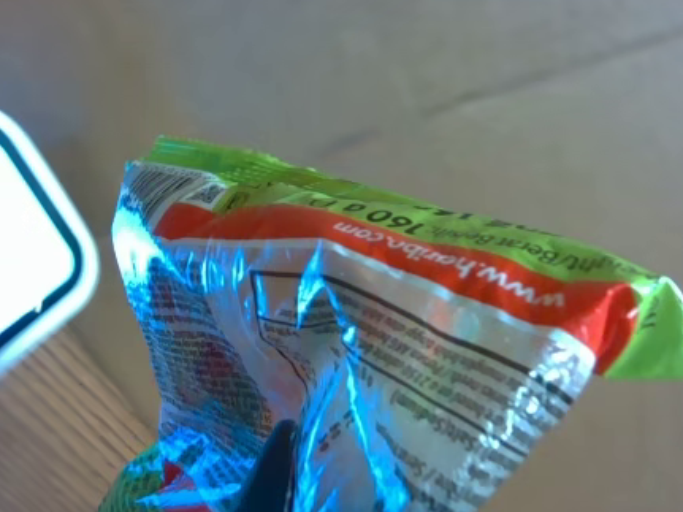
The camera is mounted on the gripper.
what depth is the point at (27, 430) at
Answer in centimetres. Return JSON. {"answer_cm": 25.4}
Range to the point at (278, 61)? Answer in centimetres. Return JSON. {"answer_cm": 23.9}
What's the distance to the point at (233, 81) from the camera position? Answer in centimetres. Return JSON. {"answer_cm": 24.4}
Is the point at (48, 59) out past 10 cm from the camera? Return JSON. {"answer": true}
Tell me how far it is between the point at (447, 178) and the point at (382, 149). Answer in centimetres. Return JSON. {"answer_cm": 3.7}
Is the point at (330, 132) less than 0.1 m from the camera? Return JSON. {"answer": false}
